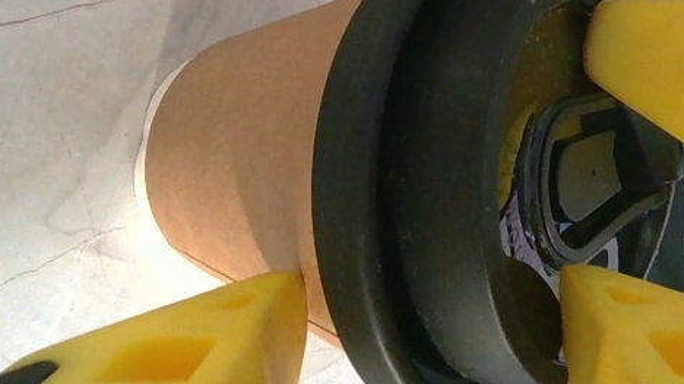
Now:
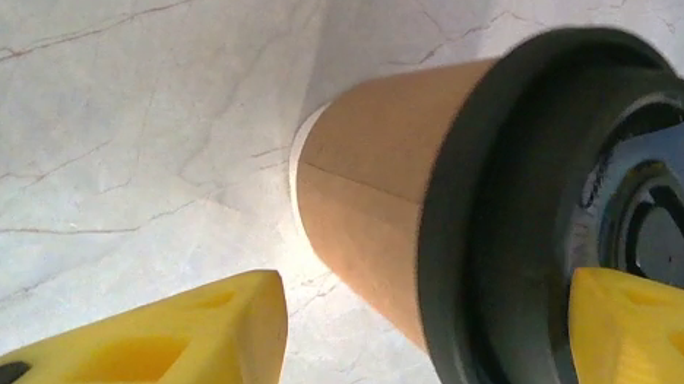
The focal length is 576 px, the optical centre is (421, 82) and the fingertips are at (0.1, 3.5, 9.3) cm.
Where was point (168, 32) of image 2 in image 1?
[29, 50]
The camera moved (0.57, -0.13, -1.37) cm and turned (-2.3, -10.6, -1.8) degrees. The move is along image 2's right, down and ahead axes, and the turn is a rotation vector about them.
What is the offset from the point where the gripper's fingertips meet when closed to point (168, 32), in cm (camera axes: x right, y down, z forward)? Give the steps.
Same point in image 1: (29, 50)
Lens distortion: small
Corrected for the turn = (29, 50) rotated by (2.3, 10.6, 1.8) degrees = (169, 21)
Parallax in y = 21 - 32 = -11 px
Pixels from centre = 21 - 82 = -61 px
Depth = (focal length × move down - pixels from centre × move ahead) / parallax = (576 × (-0.13) - (-61) × (-1.37)) / (-11) = (-74.88 - 83.57) / (-11) = -158.45 / (-11) = 14.4 cm
Right of the camera = (x - centre x) × depth / focal length = (168 - 421) × 14.4 / 576 = -6.3 cm
Down from the camera = (y - centre y) × depth / focal length = (32 - 82) × 14.4 / 576 = -1.2 cm
Offset = (right, down, depth) - fingertips = (-6.3, -1.2, 14.4) - (0.1, 3.5, 9.3) = (-6.4, -4.7, 5.1) cm
Would the fingertips close on that exact spot? no
